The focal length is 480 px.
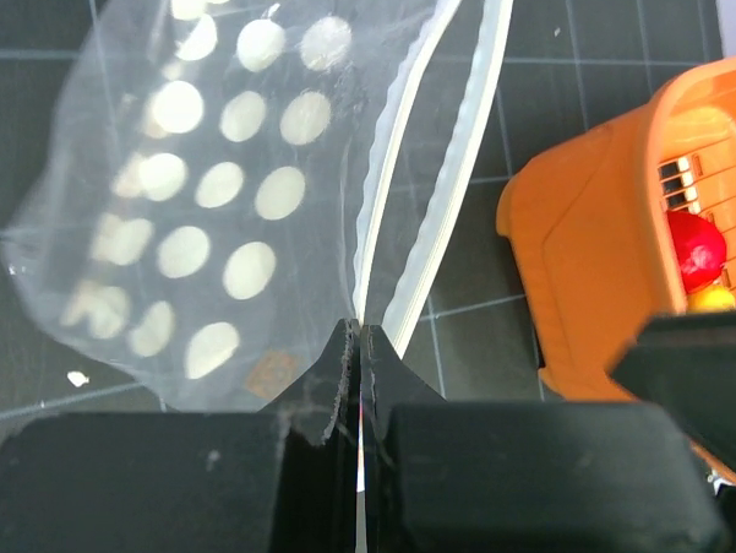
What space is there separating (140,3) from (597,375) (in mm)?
417

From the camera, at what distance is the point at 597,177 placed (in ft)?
1.017

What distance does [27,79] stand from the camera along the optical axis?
0.974 feet

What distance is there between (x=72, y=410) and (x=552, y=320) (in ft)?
1.153

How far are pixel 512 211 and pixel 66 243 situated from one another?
0.328m

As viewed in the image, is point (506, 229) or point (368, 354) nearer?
point (368, 354)

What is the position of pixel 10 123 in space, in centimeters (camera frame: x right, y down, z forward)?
(-21.9, -9.4, 29.2)

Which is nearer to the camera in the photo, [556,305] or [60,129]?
[60,129]

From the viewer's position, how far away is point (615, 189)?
0.293 metres

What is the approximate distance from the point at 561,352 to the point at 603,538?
398 millimetres

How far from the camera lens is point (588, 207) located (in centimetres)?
31.7

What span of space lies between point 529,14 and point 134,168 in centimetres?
38.3

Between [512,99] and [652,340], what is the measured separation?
36.7 cm

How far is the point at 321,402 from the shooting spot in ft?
0.290

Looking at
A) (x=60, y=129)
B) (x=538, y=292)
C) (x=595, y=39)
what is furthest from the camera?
(x=595, y=39)

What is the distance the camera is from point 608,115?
19.27 inches

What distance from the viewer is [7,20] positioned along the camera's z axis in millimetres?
294

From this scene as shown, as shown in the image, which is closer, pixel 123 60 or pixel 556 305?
pixel 123 60

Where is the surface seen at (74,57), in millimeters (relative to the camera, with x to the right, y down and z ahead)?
(-189, -141, 307)

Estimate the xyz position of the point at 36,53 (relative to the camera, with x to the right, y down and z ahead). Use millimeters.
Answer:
(-207, -139, 299)

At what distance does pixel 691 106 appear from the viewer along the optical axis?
0.461 metres

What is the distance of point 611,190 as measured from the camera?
0.297 metres

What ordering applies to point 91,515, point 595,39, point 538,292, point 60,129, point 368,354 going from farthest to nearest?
1. point 595,39
2. point 538,292
3. point 60,129
4. point 368,354
5. point 91,515
